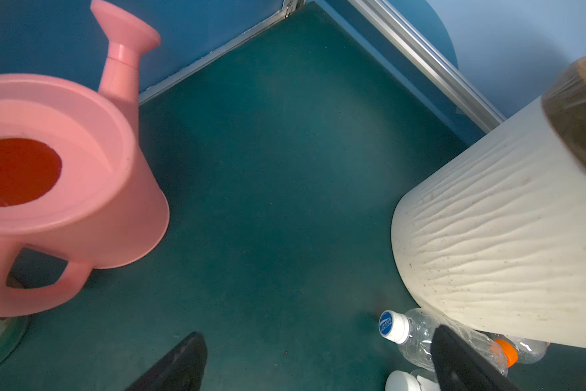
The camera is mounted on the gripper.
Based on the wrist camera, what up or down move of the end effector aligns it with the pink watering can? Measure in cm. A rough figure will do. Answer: 3 cm up.
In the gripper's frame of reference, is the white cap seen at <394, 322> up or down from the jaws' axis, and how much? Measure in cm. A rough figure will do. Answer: 13 cm down.
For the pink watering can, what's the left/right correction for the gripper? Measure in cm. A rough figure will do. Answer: 12 cm to the left.
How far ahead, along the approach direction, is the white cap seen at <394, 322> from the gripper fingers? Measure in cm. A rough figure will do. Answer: Approx. 11 cm.
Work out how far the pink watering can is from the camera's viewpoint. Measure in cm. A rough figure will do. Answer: Approx. 12 cm.
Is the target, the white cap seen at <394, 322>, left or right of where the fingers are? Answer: Right.
